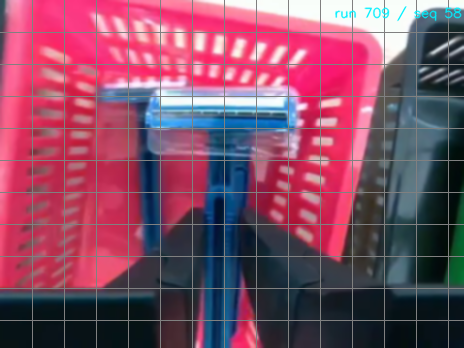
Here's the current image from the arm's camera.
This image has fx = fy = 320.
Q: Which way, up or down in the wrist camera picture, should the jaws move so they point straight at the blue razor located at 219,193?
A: up
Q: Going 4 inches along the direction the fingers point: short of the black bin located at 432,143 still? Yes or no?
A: no
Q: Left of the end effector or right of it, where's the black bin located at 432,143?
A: right
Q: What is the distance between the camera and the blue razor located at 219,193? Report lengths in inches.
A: 4.0
